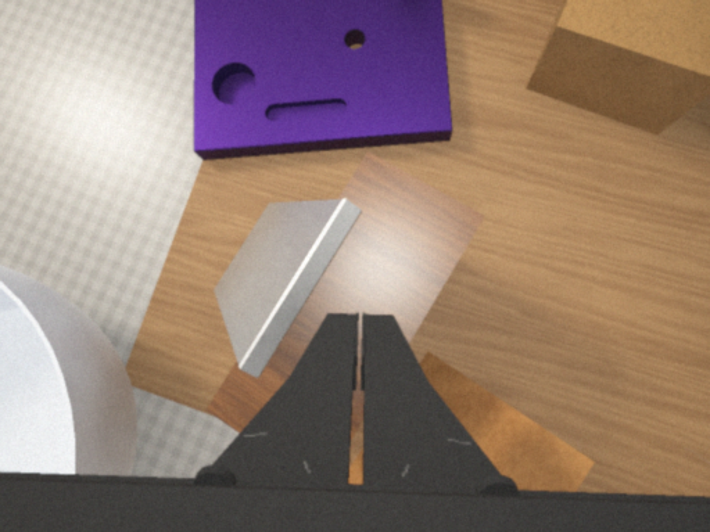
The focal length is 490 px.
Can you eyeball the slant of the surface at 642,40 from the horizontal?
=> 0°
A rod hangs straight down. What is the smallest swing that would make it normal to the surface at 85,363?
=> 86°
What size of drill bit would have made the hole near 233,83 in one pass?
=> 2.1cm
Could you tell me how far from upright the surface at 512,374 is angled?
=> 90°
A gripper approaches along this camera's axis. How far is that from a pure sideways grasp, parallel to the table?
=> 80°
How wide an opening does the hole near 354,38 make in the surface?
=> 1.0cm
